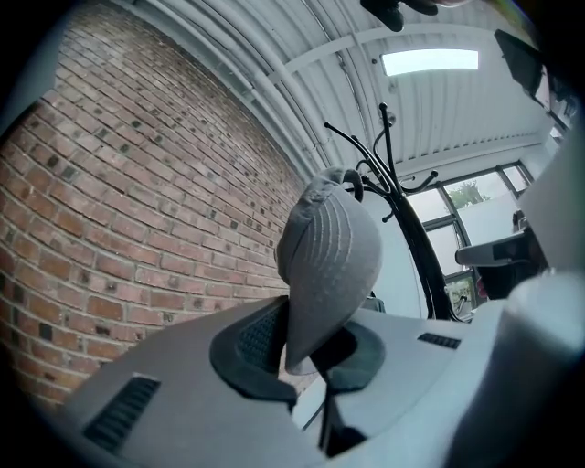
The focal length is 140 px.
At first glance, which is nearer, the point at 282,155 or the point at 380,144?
the point at 282,155

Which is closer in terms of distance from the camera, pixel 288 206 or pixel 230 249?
pixel 230 249

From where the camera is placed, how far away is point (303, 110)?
98.1 centimetres

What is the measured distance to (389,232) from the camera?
5.472 ft

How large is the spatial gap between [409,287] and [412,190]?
5.628 feet

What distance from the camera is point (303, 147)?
134.1cm

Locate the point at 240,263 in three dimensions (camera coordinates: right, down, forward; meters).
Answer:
(-0.236, 0.146, 0.602)

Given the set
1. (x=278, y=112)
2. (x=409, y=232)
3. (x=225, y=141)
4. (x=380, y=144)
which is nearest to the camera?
(x=409, y=232)

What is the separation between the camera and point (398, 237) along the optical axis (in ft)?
5.21

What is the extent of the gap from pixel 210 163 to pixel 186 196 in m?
0.23

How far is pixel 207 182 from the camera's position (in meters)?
0.53

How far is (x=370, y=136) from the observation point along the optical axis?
1.50m

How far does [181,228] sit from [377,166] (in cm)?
68.4

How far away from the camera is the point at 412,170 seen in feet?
5.57

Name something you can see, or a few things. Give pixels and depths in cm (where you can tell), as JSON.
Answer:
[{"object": "cap", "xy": [327, 256]}, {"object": "coat stand", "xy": [402, 218], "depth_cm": 29.1}]

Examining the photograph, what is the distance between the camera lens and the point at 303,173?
5.520ft

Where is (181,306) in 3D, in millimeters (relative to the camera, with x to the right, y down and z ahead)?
(-356, 241, 339)

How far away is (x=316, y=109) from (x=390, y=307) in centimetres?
251.2
